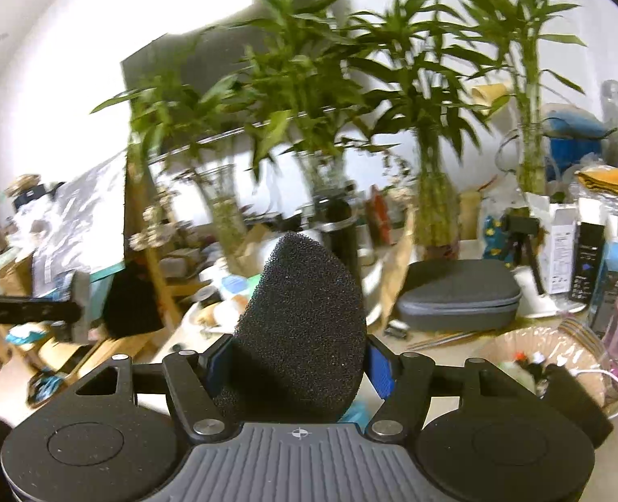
Please compare the spot at <208, 72> and the spot at <430, 105> and say which is nearer to the camera.
spot at <430, 105>
Which of the spot at <270, 327> and the spot at <344, 241> is at the greater distance from the camera?
spot at <344, 241>
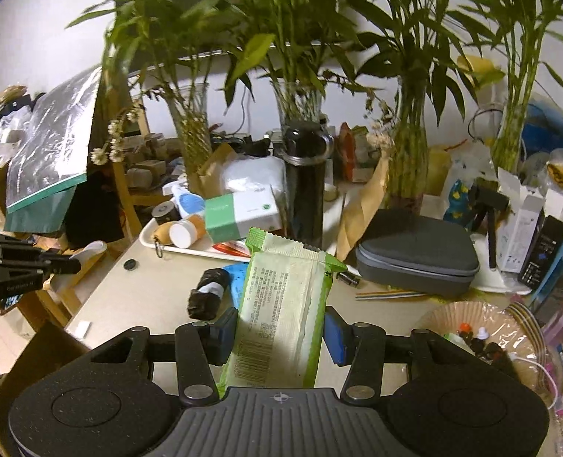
Please compare the spot at <278, 446> and the spot at <360, 328> and say which is nearer to the camera.
spot at <278, 446>
Which of the spot at <53, 263> and the spot at <122, 322> is at the greater distance from the camera?
spot at <122, 322>
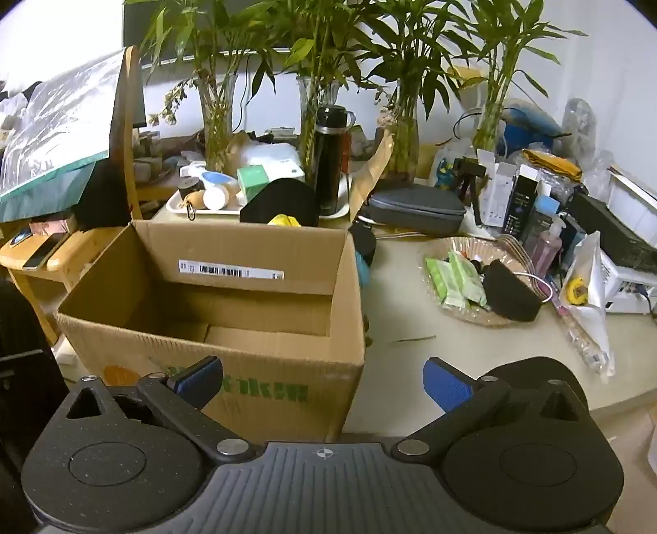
Please compare the spot at <124, 398> and the spot at <424, 44> and say which is nearer to the camera.
spot at <124, 398>
Which of the spot at <535, 201> and the spot at <168, 228> is at the greater distance from the camera?
spot at <535, 201>
